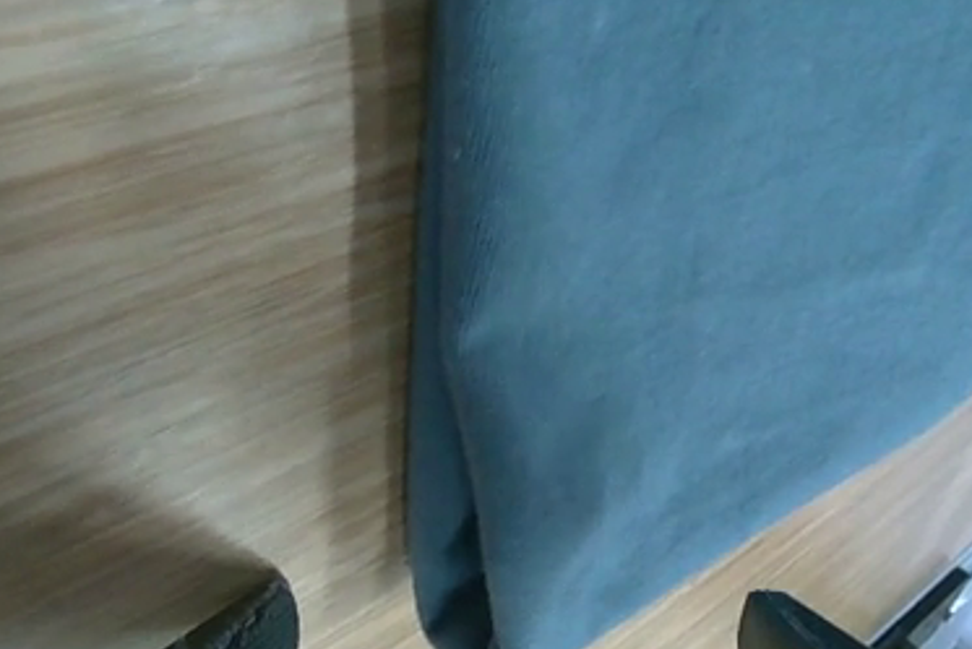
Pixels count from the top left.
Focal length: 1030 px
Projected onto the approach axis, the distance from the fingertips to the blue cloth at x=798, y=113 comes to 0.044 metres.
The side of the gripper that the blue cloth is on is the right.
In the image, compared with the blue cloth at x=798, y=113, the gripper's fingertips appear lower.
